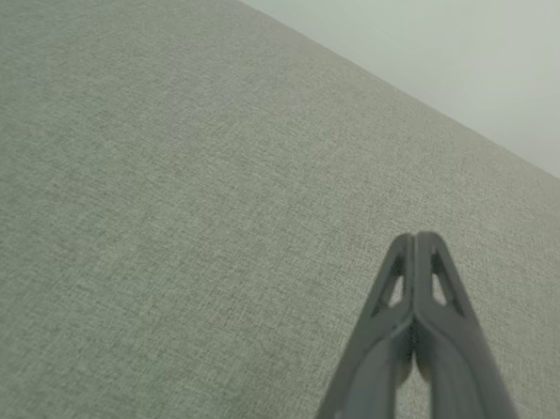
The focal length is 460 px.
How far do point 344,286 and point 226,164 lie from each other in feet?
0.306

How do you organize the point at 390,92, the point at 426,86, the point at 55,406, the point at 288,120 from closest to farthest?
the point at 55,406 < the point at 288,120 < the point at 390,92 < the point at 426,86

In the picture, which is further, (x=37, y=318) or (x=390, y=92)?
(x=390, y=92)

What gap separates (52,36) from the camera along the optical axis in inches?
12.32

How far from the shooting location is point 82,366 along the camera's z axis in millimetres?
172

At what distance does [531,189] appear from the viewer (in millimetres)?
353

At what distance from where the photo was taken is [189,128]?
275 mm

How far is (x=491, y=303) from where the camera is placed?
22.8 cm

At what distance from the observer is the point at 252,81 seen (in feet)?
1.109

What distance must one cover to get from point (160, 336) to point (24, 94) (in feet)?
0.501

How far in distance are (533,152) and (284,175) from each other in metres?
0.466

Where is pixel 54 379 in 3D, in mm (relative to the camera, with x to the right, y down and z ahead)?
(-72, 56, 167)

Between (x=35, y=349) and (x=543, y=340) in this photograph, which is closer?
(x=35, y=349)

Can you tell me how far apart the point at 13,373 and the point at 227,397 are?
0.219 ft

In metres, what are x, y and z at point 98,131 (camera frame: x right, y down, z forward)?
(-0.086, -0.038, 0.254)

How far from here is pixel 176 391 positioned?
171 millimetres

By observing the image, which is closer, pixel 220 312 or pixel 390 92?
pixel 220 312

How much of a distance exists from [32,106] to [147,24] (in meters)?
0.135

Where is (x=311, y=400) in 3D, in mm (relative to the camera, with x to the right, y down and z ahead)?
(12, 75, 176)

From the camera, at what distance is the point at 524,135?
568 mm

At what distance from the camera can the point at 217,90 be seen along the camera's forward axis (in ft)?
1.026

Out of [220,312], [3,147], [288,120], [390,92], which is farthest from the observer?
[390,92]

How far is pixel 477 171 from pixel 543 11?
0.991ft
